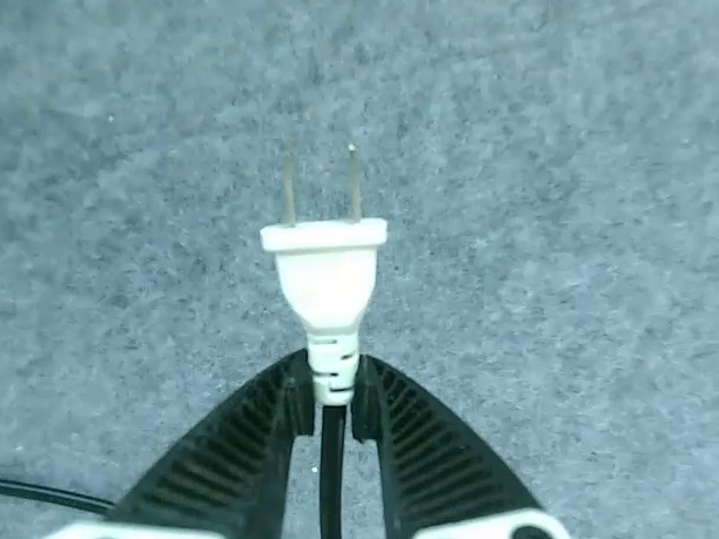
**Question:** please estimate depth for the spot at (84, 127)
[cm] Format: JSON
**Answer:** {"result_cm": 17.3}

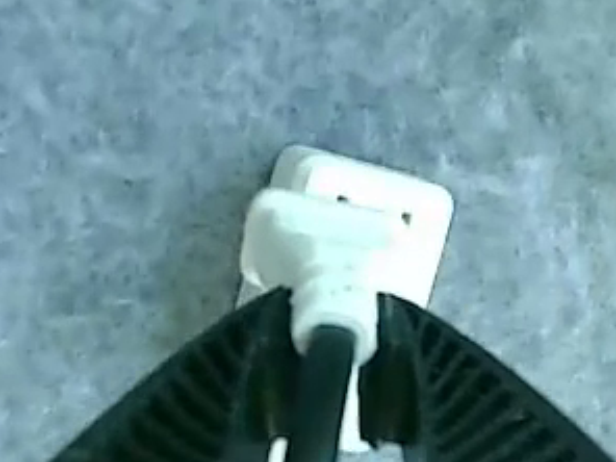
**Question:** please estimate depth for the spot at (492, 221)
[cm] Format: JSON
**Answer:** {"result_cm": 18.5}

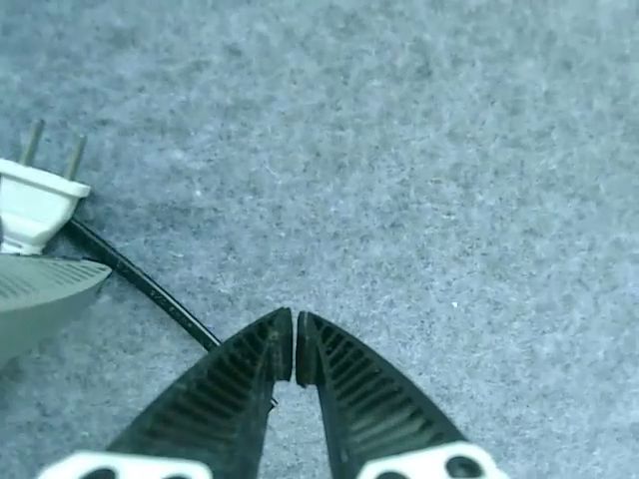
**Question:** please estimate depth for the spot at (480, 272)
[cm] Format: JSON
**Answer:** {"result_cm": 16.2}

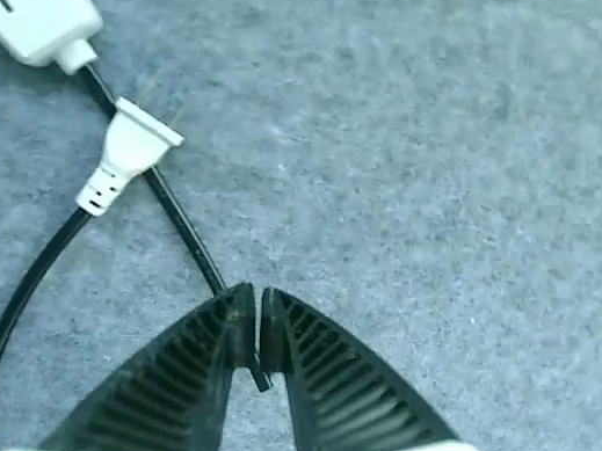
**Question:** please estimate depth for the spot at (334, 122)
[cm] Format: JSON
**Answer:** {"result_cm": 18.6}

